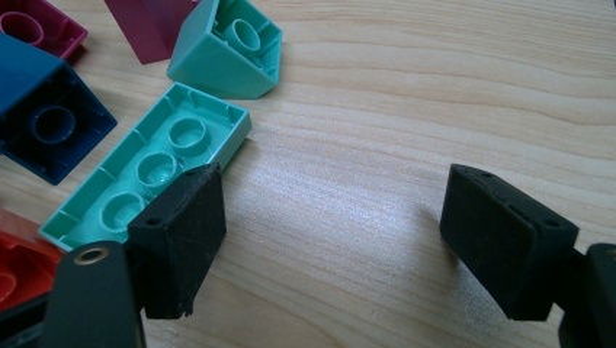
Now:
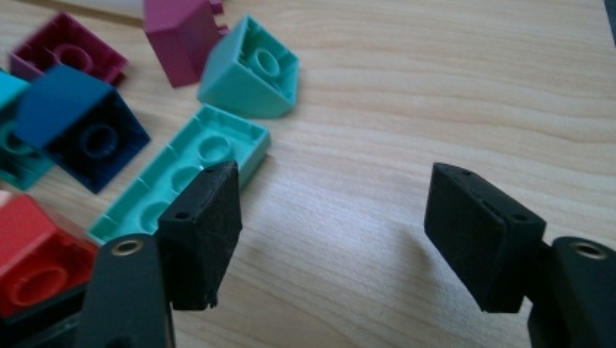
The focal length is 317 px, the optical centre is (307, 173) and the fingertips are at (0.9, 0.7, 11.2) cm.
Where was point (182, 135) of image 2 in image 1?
[150, 117]
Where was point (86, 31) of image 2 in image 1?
out of view
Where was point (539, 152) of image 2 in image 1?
[539, 136]
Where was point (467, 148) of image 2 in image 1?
[463, 131]
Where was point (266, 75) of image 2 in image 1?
[245, 49]
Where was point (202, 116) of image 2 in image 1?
[173, 96]
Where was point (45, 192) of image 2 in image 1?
out of view
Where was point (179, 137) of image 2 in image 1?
[146, 119]
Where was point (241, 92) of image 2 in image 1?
[217, 68]
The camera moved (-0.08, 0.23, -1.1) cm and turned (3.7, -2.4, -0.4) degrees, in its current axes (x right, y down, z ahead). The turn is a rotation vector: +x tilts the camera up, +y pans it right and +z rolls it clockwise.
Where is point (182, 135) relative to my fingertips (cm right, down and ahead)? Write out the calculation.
Same point in image 1: (150, 117)
Lens distortion: small
With the camera's turn undone = (150, 117) rotated by (-3.7, 2.4, 0.4) degrees = (168, 138)
Parallax in x = 168 - 182 = -14 px
Pixels from centre = 168 - 307 = -139 px
Depth = (focal length * move right - pixels from centre * move ahead) / parallax = (317 * (-0.08) - (-139) * (-1.1)) / (-14) = (-25.36 - 152.9) / (-14) = -178.26 / (-14) = 12.7 cm
Right of the camera = (x - centre x) * depth / focal length = (182 - 307) * 12.7 / 317 = -5.0 cm
Down from the camera = (y - centre y) * depth / focal length = (135 - 173) * 12.7 / 317 = -1.5 cm
From the fingertips = (right, down, depth) - fingertips = (-5.0, -1.5, 12.7) - (0.9, 0.7, 11.2) = (-5.9, -2.2, 1.5) cm
Between the fingers? no
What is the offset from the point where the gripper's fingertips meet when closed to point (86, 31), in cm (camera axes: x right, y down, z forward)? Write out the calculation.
Same point in image 1: out of view, so can't triangulate
Estimated depth ≈ 14.3 cm
Right of the camera ≈ -10.1 cm
Down from the camera ≈ -6.5 cm
From the fingertips = (right, down, depth) - fingertips = (-10.1, -6.5, 14.3) - (0.9, 0.7, 11.2) = (-11.0, -7.2, 3.1) cm
Between the fingers? no
